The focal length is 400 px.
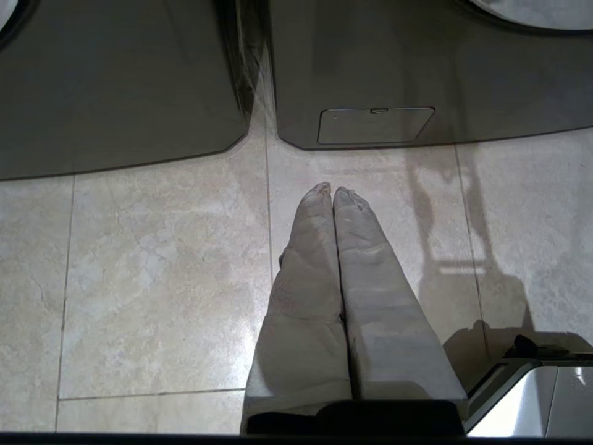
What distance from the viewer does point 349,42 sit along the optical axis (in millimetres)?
431

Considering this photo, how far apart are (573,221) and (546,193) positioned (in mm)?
63

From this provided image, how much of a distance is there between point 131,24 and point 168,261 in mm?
373

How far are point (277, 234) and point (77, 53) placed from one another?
0.376 metres

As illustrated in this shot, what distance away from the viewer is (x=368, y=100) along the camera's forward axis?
548mm

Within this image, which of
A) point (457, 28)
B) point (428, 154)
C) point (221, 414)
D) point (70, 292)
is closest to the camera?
point (457, 28)

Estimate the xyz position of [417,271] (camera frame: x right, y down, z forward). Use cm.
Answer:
(19.5, 7.8, 66.1)

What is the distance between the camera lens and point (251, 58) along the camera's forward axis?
0.711 metres

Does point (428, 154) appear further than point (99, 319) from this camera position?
Yes

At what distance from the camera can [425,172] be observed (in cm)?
70.2

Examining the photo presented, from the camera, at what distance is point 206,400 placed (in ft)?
2.008

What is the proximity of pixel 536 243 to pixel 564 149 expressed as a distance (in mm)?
183

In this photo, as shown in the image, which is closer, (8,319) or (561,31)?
(561,31)

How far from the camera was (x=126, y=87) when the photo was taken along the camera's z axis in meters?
0.478

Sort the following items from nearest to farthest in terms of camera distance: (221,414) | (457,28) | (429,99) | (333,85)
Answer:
(457,28)
(333,85)
(429,99)
(221,414)

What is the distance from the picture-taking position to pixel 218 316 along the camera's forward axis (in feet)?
2.104

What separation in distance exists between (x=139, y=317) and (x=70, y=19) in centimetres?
43.3

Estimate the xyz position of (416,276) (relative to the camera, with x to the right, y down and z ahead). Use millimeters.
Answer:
(193, 87, 661)

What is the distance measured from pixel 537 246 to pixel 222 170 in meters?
0.542

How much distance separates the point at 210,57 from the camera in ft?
1.561

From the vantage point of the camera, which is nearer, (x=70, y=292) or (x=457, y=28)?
(x=457, y=28)

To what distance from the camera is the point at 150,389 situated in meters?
0.615

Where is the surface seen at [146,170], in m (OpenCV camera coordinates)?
(-0.256, -0.089, 0.695)
